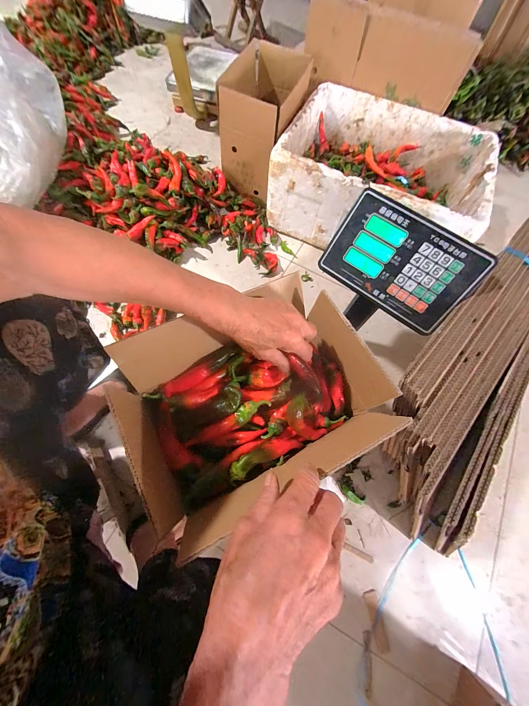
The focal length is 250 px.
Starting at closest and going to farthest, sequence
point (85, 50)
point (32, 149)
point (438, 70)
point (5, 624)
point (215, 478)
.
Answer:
point (5, 624)
point (215, 478)
point (32, 149)
point (438, 70)
point (85, 50)

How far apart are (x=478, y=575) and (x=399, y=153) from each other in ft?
3.936

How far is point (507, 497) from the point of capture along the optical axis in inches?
23.16

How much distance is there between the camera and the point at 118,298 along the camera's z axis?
253 millimetres

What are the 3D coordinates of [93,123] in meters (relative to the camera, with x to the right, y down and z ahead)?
(-0.596, -0.798, 0.863)

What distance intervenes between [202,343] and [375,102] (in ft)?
3.236

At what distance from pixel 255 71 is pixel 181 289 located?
3.138 feet

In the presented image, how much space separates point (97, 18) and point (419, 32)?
1730 millimetres

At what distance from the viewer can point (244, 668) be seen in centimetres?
13.8

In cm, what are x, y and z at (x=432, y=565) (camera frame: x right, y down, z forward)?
(36.5, 46.0, 53.6)

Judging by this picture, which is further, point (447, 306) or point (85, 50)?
point (85, 50)

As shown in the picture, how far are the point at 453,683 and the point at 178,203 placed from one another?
4.132ft

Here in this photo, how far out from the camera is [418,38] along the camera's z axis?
2.194 feet

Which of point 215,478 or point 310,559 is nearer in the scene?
point 310,559

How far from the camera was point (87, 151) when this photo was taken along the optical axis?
0.779 metres

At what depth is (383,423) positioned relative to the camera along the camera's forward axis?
31.0 cm

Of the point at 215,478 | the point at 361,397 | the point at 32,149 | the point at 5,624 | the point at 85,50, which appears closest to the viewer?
the point at 5,624

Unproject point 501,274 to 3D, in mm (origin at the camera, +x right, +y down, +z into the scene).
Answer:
(396, -131, 412)

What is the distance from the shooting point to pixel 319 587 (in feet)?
0.534

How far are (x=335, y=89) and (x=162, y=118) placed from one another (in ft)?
2.655

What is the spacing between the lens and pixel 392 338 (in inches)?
28.95

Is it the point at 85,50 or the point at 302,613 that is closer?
the point at 302,613

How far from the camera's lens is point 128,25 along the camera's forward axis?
1332 mm
